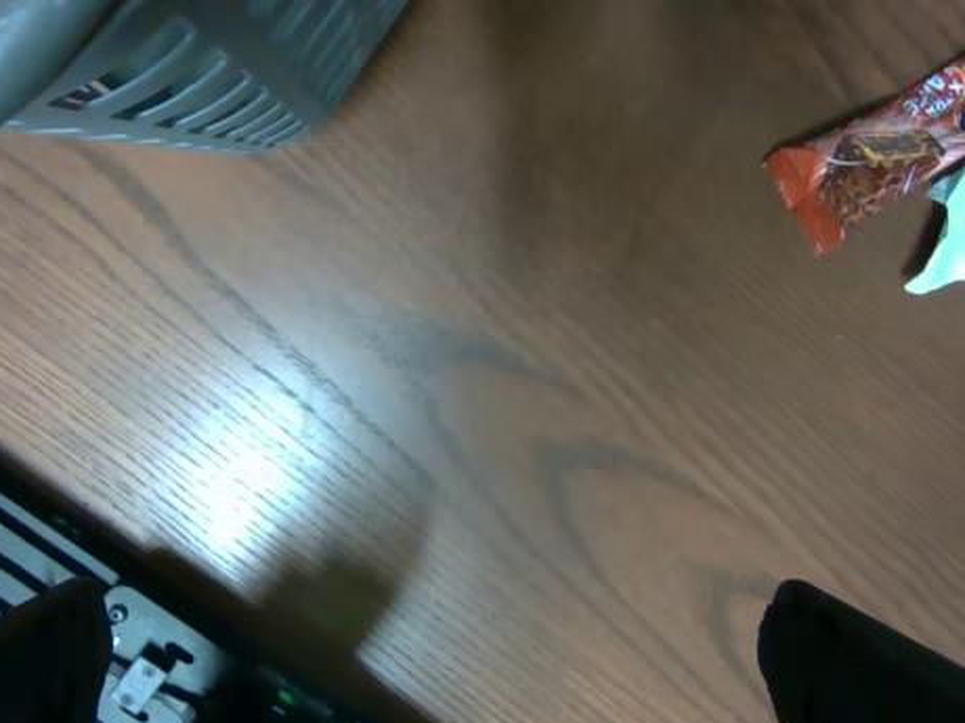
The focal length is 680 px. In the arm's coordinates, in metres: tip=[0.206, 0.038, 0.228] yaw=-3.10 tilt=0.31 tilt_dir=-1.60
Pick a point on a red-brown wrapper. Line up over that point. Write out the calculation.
Red-brown wrapper: pixel (850, 170)
Where the gripper would land: (421, 376)
Offset right in the picture ≈ 0.193 m
Offset up in the picture ≈ 0.097 m
Picture right, in the arm's axes = (cos(yaw), sin(yaw)) = (cos(-3.10), sin(-3.10)) = (-0.999, -0.042)
Picture up, in the arm's axes = (-sin(yaw), cos(yaw)) = (0.042, -0.999)
Move = offset right * picture right + offset up * picture up = 0.193 * (-0.999, -0.042) + 0.097 * (0.042, -0.999) = (-0.189, -0.105) m
New position = tip + move = (0.206, 0.038) + (-0.189, -0.105) = (0.017, -0.067) m
Length of the move = sqrt((-0.189)^2 + (-0.105)^2) = 0.216 m
Lined up before the move (within 0.02 m)? 0.216 >= 0.02, so no
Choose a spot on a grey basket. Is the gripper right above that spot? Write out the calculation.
Grey basket: pixel (206, 74)
Where the gripper would land: (421, 376)
Offset right in the picture ≈ -0.046 m
Offset up in the picture ≈ 0.090 m
Picture right, in the arm's axes = (cos(yaw), sin(yaw)) = (cos(-3.10), sin(-3.10)) = (-0.999, -0.042)
Picture up, in the arm's axes = (-sin(yaw), cos(yaw)) = (0.042, -0.999)
Move = offset right * picture right + offset up * picture up = -0.046 * (-0.999, -0.042) + 0.090 * (0.042, -0.999) = (0.050, -0.088) m
New position = tip + move = (0.206, 0.038) + (0.050, -0.088) = (0.256, -0.050) m
Length of the move = sqrt(0.050^2 + (-0.088)^2) = 0.101 m
Lined up (within 0.02 m)? 0.101 >= 0.02, so no
